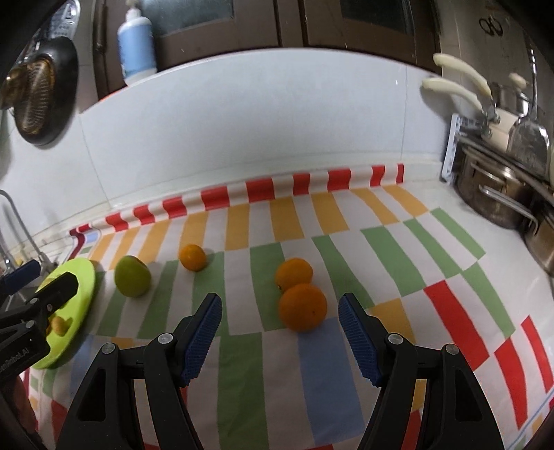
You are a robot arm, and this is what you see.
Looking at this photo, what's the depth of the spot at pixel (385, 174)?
35.4 cm
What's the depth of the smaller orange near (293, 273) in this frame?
19.6 cm
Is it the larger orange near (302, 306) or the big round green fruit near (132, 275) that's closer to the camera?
the larger orange
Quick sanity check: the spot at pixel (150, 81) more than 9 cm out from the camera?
yes
